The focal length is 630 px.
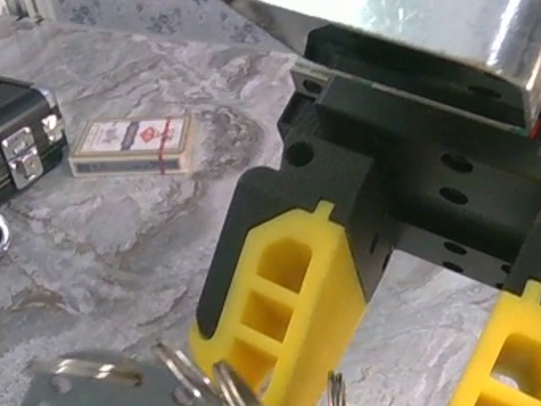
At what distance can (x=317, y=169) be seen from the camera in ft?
0.438

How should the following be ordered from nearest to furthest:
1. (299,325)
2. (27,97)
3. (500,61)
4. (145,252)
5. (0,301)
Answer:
1. (500,61)
2. (299,325)
3. (0,301)
4. (145,252)
5. (27,97)

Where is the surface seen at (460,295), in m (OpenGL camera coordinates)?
(0.117, -0.057, -0.375)

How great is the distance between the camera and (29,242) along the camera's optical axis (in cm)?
43.7

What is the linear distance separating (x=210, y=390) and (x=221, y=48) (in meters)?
0.593

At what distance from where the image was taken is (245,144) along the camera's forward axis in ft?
1.731

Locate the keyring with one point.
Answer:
(334,403)

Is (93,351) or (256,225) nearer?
(256,225)

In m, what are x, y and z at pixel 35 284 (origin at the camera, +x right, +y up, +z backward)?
(-0.147, -0.051, -0.404)

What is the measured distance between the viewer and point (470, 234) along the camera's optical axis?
0.153 meters

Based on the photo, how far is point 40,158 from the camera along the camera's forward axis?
0.484 meters

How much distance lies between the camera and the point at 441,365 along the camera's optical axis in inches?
13.17

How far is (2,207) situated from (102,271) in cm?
11.3

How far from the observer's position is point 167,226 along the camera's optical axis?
44.5 cm

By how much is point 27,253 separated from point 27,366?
99 millimetres

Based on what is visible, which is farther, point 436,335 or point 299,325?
point 436,335

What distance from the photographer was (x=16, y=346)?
0.363 m

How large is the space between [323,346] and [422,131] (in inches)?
2.12
